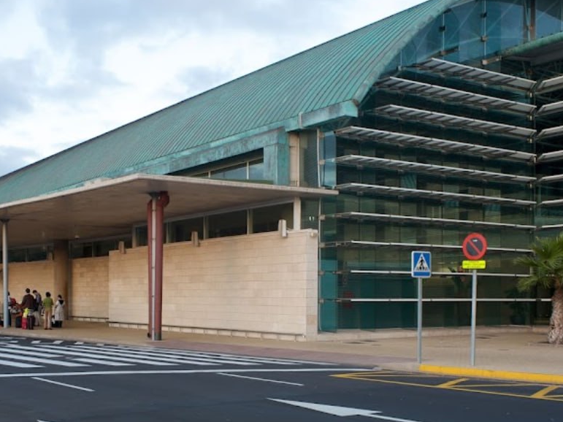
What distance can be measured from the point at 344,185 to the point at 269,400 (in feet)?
53.2

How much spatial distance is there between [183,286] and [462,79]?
13971 millimetres

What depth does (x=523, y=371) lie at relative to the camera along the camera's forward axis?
57.1 ft

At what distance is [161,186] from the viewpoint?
2584 centimetres

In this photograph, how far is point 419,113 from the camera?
3029 cm

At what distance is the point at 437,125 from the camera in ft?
104

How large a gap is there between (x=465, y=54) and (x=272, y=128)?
861 centimetres

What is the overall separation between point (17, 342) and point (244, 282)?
8286 millimetres

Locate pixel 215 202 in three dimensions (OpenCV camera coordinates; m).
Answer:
(-2.45, -0.31, 29.89)

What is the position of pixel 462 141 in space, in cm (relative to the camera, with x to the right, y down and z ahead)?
(722, -278, 3260)

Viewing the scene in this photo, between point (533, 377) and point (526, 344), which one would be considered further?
point (526, 344)

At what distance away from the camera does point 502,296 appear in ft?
110

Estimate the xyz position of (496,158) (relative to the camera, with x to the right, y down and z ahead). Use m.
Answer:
(8.80, -2.14, 33.59)

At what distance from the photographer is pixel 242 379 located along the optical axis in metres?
16.1

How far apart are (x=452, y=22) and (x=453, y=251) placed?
891 centimetres

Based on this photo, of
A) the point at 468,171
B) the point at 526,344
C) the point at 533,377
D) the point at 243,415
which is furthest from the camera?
the point at 468,171

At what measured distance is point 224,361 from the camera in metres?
20.3

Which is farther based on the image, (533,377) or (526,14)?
(526,14)

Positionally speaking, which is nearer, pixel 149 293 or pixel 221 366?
pixel 221 366

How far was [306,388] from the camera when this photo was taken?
14.6 metres

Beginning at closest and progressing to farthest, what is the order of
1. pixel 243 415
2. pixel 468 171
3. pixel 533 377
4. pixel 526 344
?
1. pixel 243 415
2. pixel 533 377
3. pixel 526 344
4. pixel 468 171

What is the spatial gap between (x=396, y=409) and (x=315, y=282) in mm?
15422

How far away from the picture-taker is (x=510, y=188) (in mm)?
34085
